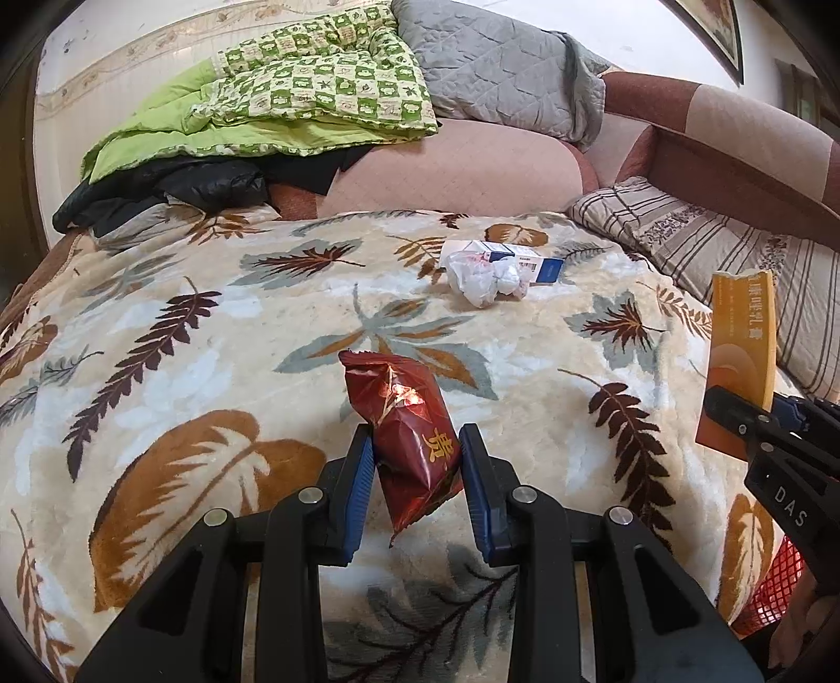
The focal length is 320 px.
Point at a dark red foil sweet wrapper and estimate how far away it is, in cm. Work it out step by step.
Location: (395, 392)
Endpoints: (372, 442), (449, 417)
Size in pixels = √((449 - 372)² + (442 - 417)²) = 81 px
Real size ≈ 2.8 cm
Distance = focal length · real size / size in pixels = 320 · 2.8 / 81 = 11.1 cm
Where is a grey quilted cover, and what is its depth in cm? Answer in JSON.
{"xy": [517, 86], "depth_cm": 58.1}
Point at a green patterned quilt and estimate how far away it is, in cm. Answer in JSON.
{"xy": [331, 81], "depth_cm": 41.6}
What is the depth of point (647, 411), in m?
0.207
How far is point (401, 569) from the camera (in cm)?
11.7
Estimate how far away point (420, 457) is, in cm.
9.6
